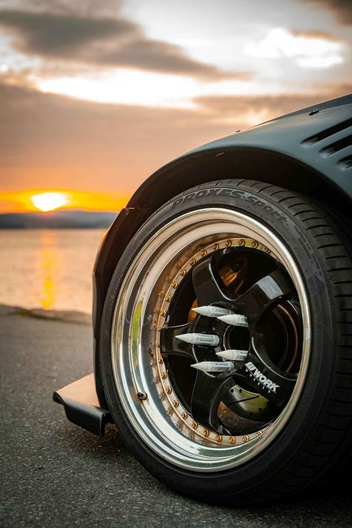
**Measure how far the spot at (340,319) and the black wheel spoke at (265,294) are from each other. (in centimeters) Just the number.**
20.3

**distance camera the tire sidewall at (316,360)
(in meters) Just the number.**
1.181

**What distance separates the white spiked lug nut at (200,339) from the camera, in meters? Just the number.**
1.434

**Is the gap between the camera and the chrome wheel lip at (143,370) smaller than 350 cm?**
Yes.

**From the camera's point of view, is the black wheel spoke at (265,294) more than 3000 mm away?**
No.

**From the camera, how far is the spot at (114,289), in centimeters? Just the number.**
151.0

